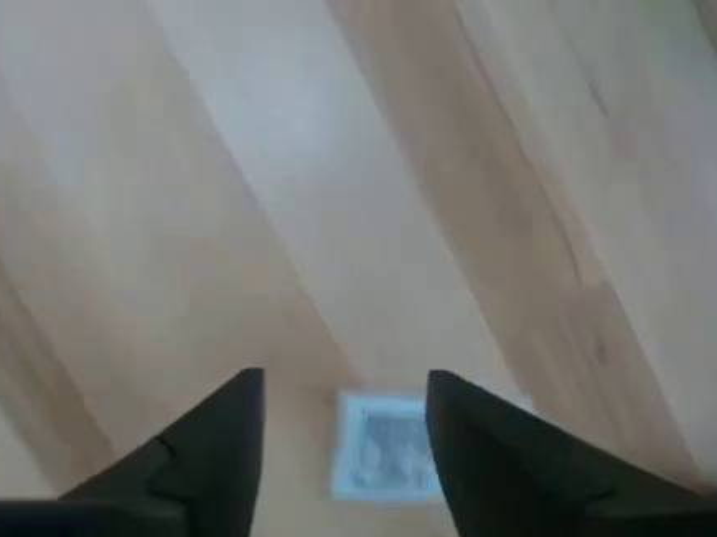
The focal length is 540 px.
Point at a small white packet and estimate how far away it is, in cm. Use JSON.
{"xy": [384, 471], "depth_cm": 16.5}
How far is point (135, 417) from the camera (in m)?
0.154
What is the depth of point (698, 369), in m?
0.179
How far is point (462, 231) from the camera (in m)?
0.165
